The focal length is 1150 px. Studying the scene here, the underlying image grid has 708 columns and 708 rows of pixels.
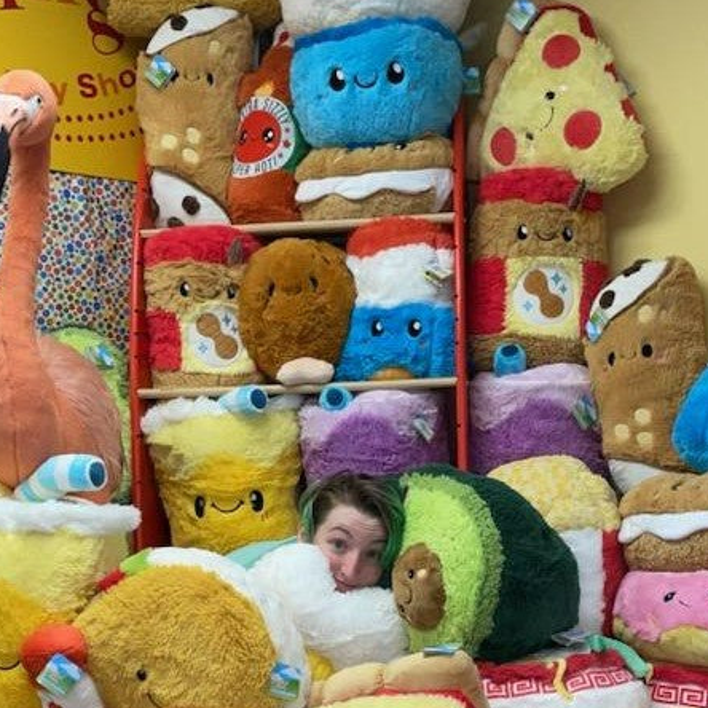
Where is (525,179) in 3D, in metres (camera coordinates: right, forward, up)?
(0.38, 2.54, 0.38)

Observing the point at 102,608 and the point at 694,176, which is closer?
the point at 102,608

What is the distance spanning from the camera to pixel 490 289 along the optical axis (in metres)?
2.59

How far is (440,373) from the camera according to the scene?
8.42ft

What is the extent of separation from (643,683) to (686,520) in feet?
1.04

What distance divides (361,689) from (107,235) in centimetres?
149

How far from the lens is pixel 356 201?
2.62 meters

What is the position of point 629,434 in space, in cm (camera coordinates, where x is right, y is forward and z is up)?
(57, 236, -17)

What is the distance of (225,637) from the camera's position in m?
1.70

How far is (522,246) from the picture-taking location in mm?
2563

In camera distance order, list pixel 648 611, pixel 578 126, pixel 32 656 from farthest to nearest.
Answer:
1. pixel 578 126
2. pixel 648 611
3. pixel 32 656

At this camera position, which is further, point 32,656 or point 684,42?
point 684,42

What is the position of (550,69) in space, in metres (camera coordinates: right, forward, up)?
(0.44, 2.58, 0.63)

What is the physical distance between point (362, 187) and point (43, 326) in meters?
0.83

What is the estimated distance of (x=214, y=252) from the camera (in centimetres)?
267

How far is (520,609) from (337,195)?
1073 millimetres

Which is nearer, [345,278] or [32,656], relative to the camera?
[32,656]

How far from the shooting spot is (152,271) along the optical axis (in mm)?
2694

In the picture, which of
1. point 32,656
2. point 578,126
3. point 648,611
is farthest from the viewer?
point 578,126

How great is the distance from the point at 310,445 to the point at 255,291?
363 mm

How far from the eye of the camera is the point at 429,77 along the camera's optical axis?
2.59 metres

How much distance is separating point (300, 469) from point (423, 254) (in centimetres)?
56

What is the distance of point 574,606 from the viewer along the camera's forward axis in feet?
7.01
